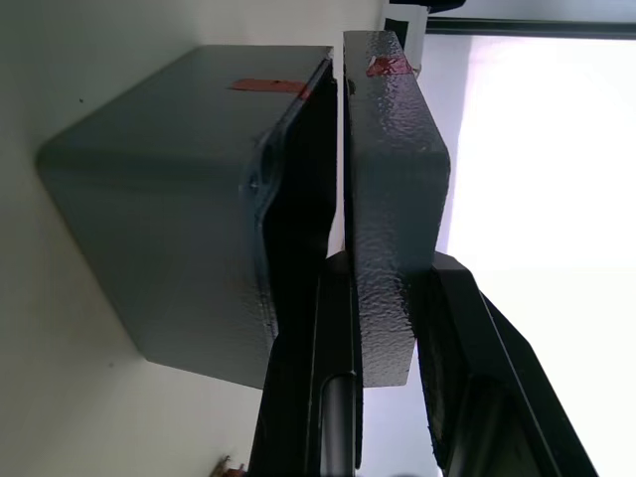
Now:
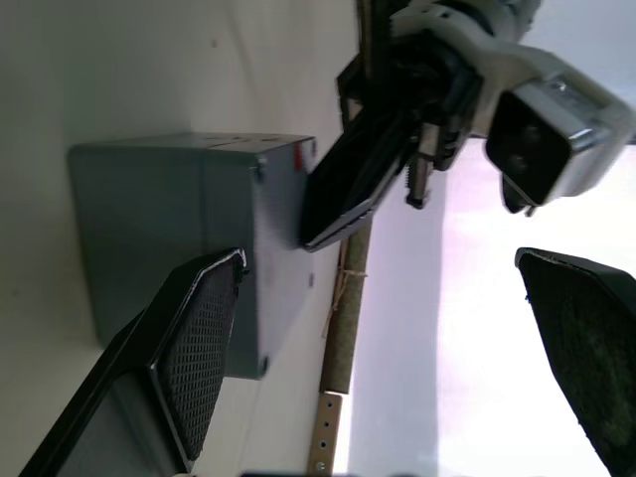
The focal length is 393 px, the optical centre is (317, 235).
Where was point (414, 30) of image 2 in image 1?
out of view
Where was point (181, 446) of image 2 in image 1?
on the gripper
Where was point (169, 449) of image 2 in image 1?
on the gripper
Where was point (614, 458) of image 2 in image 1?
on the gripper
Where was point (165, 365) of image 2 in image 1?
on the gripper
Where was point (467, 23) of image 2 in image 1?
out of view
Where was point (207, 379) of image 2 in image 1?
on the gripper
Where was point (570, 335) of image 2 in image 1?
on the gripper
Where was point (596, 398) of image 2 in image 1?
on the gripper
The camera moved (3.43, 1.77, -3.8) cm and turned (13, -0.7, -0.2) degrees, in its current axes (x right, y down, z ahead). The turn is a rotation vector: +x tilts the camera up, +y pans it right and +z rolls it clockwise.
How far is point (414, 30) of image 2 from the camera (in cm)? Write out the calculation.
Same point in image 1: out of view, so can't triangulate
Depth ≈ 15.9 cm
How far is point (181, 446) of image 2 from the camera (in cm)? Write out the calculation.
Same point in image 1: it moves with the camera, so can't triangulate
Depth ≈ 6.7 cm
